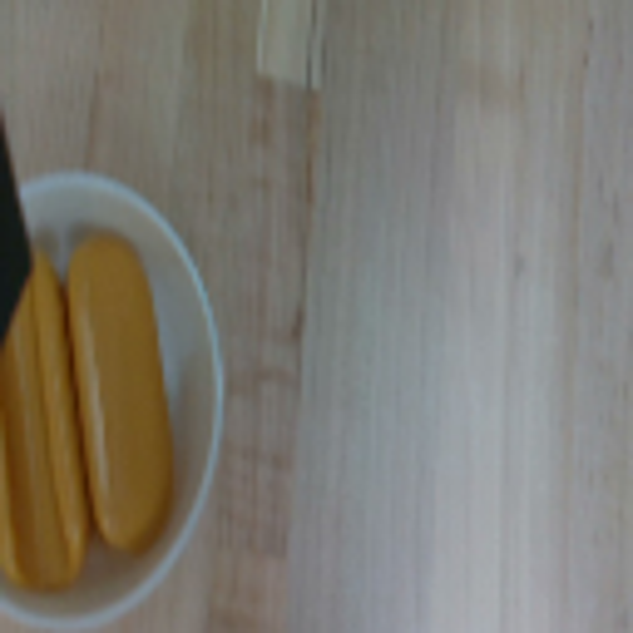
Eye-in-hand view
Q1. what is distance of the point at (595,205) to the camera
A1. 0.264 m.

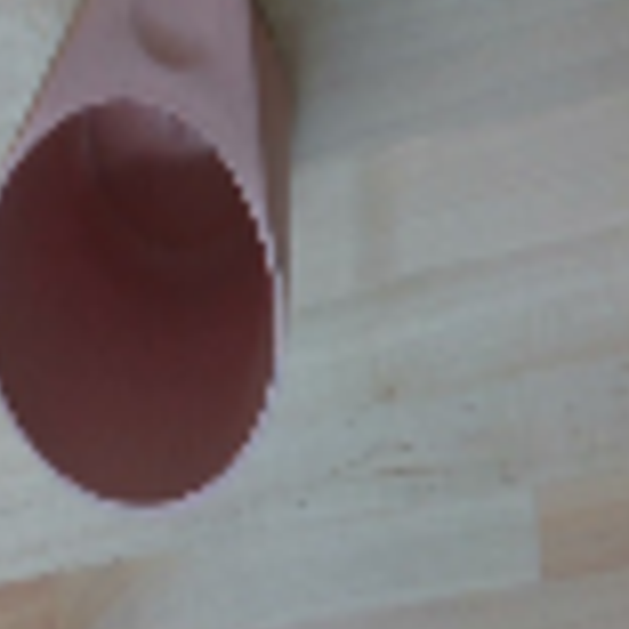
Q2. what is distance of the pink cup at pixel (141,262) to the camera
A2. 0.278 m.

